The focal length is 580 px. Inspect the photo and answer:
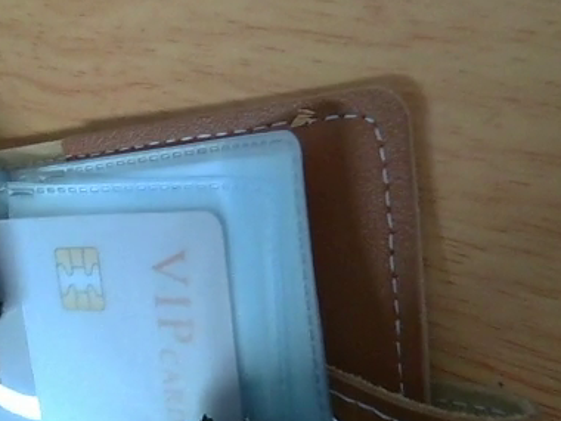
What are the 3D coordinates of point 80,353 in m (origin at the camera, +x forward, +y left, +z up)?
(0.099, 0.035, -0.025)

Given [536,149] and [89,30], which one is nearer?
[536,149]

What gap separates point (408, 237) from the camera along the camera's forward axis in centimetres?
8.0

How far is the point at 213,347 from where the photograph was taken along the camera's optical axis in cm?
9.0

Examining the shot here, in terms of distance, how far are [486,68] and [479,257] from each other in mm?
23

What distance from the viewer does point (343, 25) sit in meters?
0.079

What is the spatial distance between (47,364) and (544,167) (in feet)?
0.282

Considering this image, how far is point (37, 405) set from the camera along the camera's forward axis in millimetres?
105

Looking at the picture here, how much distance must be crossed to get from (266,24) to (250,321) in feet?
0.141

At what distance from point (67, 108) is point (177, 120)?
0.024m

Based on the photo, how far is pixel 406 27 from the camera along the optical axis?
76mm

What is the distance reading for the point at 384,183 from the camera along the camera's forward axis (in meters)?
0.080

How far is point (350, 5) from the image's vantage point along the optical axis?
78mm

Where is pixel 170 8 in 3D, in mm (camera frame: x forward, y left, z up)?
(89, 17, 31)

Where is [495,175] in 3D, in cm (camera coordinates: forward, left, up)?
(7.5, -2.6, 0.4)

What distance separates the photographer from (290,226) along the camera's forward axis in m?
0.083

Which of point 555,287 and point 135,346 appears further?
point 135,346

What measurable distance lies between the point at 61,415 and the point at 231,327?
0.041 m

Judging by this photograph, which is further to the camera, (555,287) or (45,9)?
(45,9)

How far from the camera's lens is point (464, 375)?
0.267 feet

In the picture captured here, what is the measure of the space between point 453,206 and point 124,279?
0.052 m
